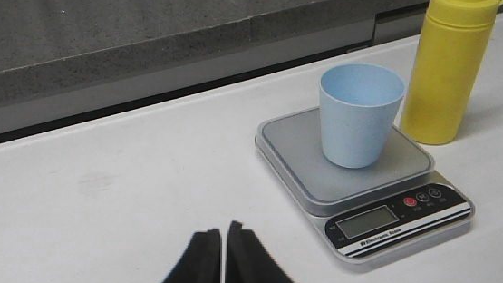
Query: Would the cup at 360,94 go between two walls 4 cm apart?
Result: no
